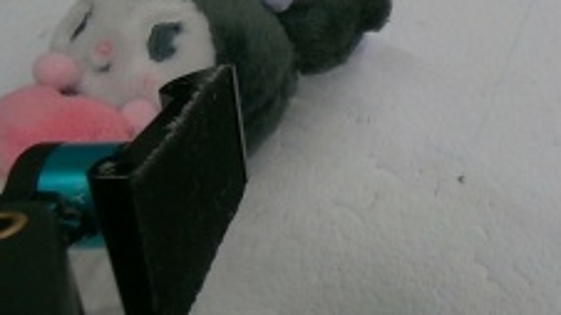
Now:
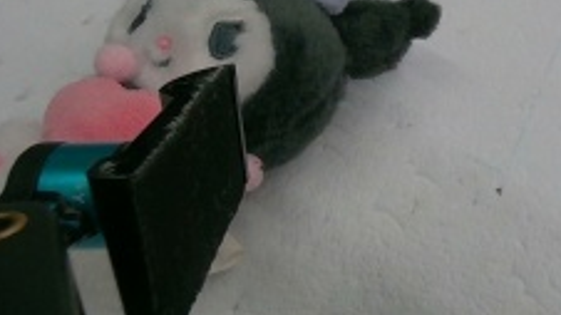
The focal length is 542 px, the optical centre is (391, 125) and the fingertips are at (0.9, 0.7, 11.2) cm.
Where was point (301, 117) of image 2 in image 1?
[248, 115]
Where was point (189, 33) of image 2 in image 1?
[129, 37]
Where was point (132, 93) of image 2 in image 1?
[70, 99]
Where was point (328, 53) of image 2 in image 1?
[273, 50]
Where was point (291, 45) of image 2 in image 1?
[232, 44]
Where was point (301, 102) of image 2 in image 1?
[246, 100]
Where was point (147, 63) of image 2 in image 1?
[88, 69]
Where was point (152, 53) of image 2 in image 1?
[92, 59]
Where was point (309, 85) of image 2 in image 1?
[252, 83]
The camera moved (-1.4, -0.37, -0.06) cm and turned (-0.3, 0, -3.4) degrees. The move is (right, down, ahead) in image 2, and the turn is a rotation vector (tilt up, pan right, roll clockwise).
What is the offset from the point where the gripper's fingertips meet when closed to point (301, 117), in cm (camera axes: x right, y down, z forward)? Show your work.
Match in image 1: (248, 115)
Lens distortion: small
Corrected for the turn = (248, 115) rotated by (0.3, 0, 3.4) degrees = (249, 104)
Disparity in x = 249 - 301 = -52 px
Pixels from centre = 249 - 391 = -142 px
Depth = (focal length * move right - pixels from centre * move ahead) / disparity = (542 * (-1.4) - (-142) * (-0.06)) / (-52) = (-758.8 - 8.52) / (-52) = -767.32 / (-52) = 14.8 cm
Right of the camera = (x - centre x) * depth / focal length = (301 - 391) * 14.8 / 542 = -2.5 cm
Down from the camera = (y - centre y) * depth / focal length = (117 - 125) * 14.8 / 542 = -0.2 cm
Offset = (right, down, depth) - fingertips = (-2.5, -0.2, 14.8) - (0.9, 0.7, 11.2) = (-3.4, -0.9, 3.6) cm
Between the fingers? no
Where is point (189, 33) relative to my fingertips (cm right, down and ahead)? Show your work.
Match in image 1: (129, 37)
Lens distortion: small
Corrected for the turn = (129, 37) rotated by (0.3, 0, 3.4) degrees = (135, 19)
Disparity in x = 135 - 189 = -54 px
Pixels from centre = 135 - 391 = -256 px
Depth = (focal length * move right - pixels from centre * move ahead) / disparity = (542 * (-1.4) - (-256) * (-0.06)) / (-54) = (-758.8 - 15.36) / (-54) = -774.16 / (-54) = 14.3 cm
Right of the camera = (x - centre x) * depth / focal length = (189 - 391) * 14.3 / 542 = -5.3 cm
Down from the camera = (y - centre y) * depth / focal length = (33 - 125) * 14.3 / 542 = -2.4 cm
Offset = (right, down, depth) - fingertips = (-5.3, -2.4, 14.3) - (0.9, 0.7, 11.2) = (-6.2, -3.1, 3.1) cm
Between the fingers? no
